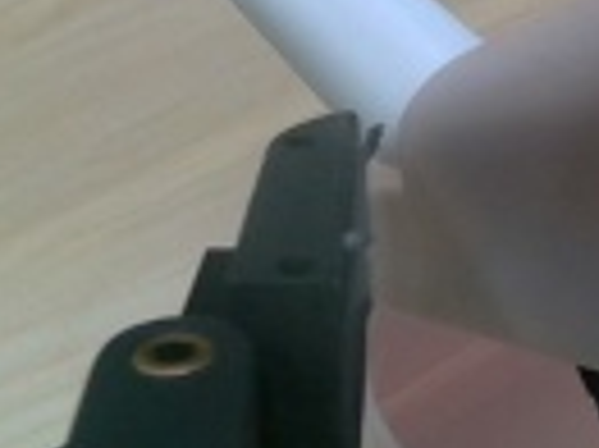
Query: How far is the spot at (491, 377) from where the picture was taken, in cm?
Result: About 31.9 centimetres.
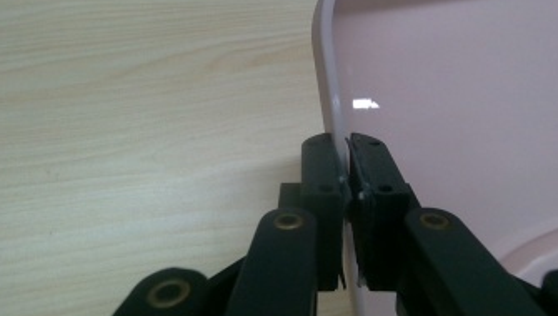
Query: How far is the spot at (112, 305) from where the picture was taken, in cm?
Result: About 24.2 centimetres.
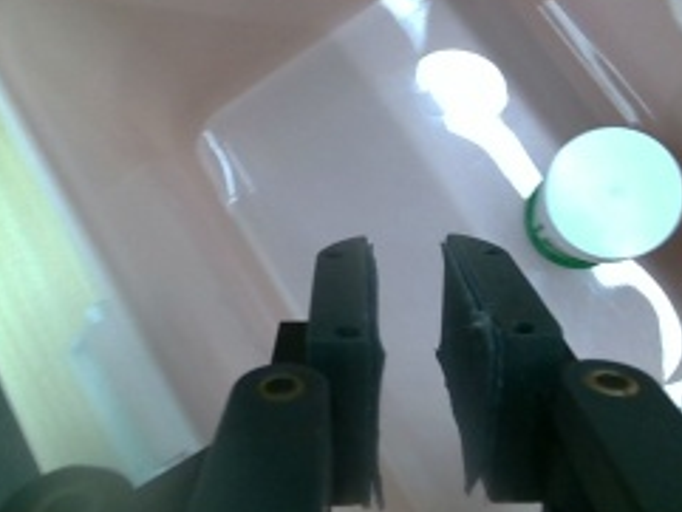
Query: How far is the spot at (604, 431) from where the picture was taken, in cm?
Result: About 6.3 centimetres.
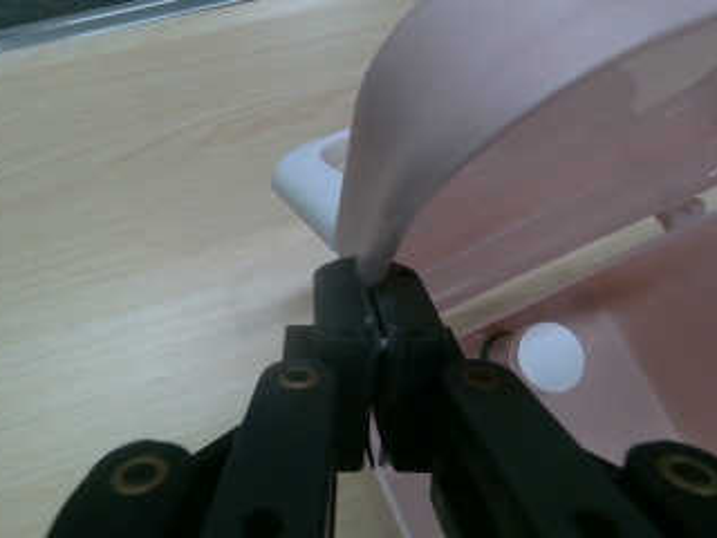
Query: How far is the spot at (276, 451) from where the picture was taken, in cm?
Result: About 5.8 centimetres.
